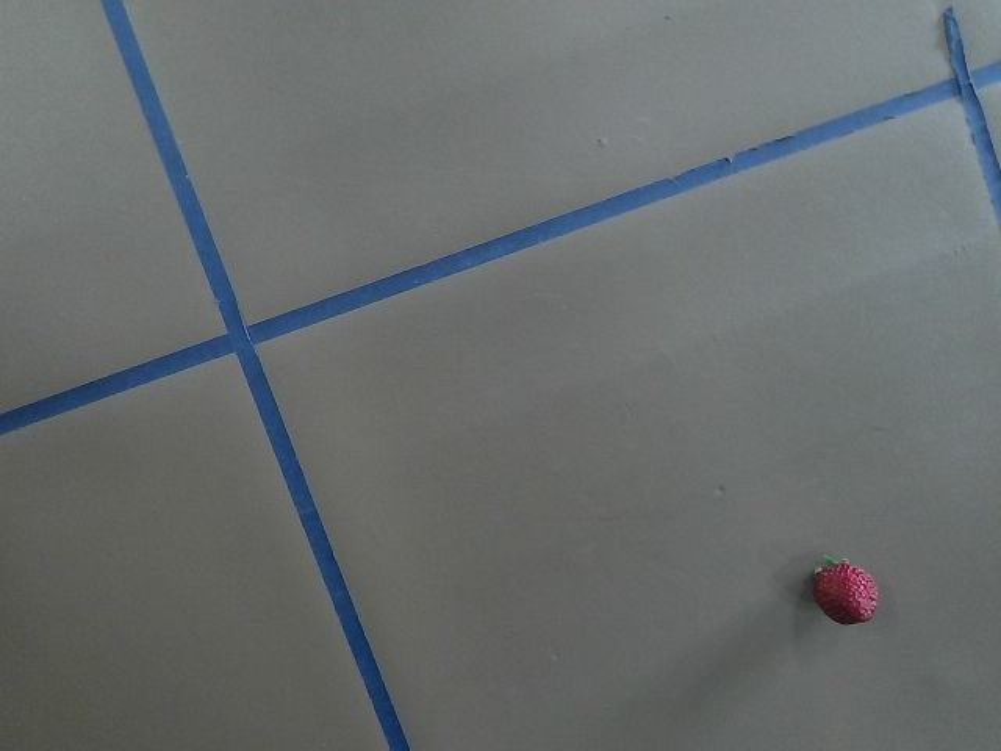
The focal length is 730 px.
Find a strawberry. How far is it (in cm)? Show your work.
Location: (846, 593)
Edge pixels: (831, 616), (858, 567)
Size in pixels = √((858 - 831)² + (616 - 567)²) = 56 px
True size ≈ 2.9 cm
Depth = focal length × true size / size in pixels = 730 × 2.9 / 56 = 37.8 cm
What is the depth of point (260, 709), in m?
0.374
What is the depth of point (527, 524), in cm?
37.8
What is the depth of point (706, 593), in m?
0.386
